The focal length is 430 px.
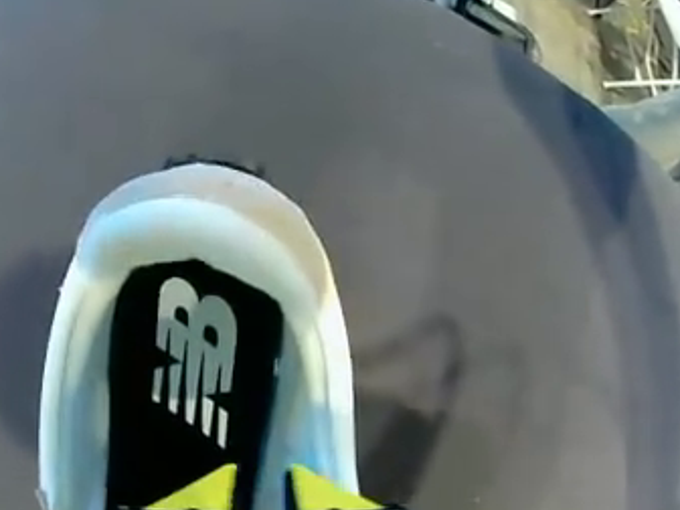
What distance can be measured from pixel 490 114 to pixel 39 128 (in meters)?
0.247

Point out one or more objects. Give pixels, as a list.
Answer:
- shoe [71, 417]
- insole [193, 357]

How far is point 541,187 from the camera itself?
0.243 m

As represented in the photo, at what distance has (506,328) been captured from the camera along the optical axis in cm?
22.3

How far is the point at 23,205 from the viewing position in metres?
0.161

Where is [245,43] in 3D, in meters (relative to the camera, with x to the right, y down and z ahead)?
(-0.044, -0.112, 0.202)

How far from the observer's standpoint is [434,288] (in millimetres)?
212

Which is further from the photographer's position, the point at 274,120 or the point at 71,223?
the point at 274,120

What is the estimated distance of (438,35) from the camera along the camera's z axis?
0.237 m

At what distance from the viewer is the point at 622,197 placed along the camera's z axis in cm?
26.9

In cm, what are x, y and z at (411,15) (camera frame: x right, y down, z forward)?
(5.0, -14.8, 23.4)

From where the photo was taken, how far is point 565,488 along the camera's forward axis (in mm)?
229

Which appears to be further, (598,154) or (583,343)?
(598,154)

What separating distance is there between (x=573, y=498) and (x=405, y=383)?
0.172 meters

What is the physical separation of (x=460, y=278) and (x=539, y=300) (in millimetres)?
58

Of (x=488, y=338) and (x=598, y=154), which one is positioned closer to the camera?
(x=488, y=338)

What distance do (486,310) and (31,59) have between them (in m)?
0.280

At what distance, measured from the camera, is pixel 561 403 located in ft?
0.759
